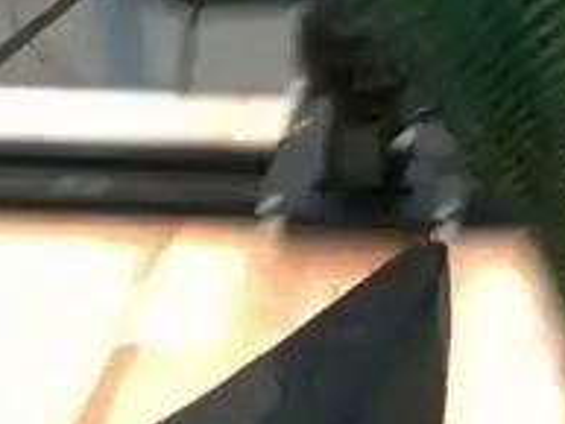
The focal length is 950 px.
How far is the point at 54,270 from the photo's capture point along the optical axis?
1.975ft

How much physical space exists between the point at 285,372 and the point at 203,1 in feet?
0.45

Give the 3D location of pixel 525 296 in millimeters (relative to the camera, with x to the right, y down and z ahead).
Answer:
(139, 50, 538)

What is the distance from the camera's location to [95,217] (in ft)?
2.12

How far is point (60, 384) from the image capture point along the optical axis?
0.51 meters

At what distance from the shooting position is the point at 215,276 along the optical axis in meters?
0.58

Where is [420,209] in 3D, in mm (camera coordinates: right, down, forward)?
(86, -1, 596)

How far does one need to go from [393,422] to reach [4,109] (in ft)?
2.41

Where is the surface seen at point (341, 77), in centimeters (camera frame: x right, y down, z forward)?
(3.5, -8.0, 56.9)

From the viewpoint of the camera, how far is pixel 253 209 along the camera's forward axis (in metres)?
0.63

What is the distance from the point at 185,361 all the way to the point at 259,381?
451 mm

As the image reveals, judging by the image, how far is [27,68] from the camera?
2872 millimetres

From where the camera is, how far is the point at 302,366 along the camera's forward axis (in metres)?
0.08

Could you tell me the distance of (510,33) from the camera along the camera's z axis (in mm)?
91

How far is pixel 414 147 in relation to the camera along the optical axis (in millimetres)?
623

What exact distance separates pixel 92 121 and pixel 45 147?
0.203ft

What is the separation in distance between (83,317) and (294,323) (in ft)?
0.37
